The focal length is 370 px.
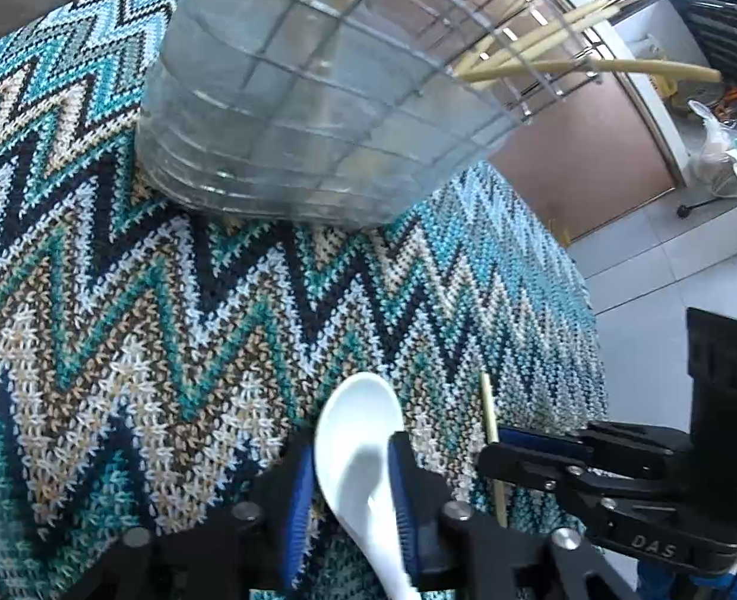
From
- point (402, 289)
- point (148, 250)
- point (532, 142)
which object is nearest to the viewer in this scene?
point (148, 250)

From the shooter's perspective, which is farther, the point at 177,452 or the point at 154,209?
the point at 154,209

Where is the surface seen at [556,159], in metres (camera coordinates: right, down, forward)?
(0.503, -0.391, 0.839)

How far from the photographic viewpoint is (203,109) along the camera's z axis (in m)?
0.089

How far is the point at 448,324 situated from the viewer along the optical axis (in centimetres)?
19.5

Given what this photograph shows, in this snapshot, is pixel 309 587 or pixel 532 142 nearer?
pixel 309 587

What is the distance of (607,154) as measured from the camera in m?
0.764

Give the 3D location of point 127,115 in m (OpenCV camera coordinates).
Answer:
(-0.105, -0.087, 0.123)

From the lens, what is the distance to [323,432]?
118 millimetres

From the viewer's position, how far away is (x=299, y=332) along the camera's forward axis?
13.6cm

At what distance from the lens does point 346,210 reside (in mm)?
155

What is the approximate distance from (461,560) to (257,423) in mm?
77

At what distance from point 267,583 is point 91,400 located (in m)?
0.071

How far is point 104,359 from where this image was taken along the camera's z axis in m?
0.088

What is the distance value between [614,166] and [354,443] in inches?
40.36

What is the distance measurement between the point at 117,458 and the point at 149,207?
0.089 metres

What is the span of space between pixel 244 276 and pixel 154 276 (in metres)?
0.034

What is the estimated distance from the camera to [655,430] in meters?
0.160

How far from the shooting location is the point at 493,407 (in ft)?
0.631

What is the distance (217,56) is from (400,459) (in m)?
0.124

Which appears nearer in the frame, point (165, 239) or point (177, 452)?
point (177, 452)

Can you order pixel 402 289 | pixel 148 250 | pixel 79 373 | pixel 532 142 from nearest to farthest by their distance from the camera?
pixel 79 373 < pixel 148 250 < pixel 402 289 < pixel 532 142

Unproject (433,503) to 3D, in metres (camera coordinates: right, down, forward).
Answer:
(0.016, 0.049, 0.078)
